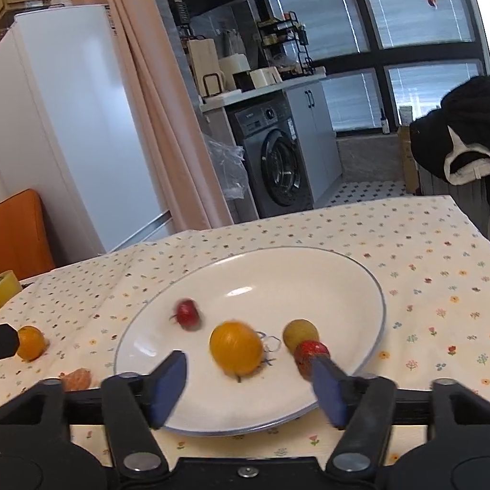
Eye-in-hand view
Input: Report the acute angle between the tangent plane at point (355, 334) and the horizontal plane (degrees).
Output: 40
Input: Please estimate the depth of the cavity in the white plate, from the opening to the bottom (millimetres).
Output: 33
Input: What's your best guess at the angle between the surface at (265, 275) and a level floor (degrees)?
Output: 40
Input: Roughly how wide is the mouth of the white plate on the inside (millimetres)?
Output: 189
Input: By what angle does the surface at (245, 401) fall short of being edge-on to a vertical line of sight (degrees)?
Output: 90
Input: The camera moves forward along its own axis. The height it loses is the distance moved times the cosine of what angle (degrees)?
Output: 67
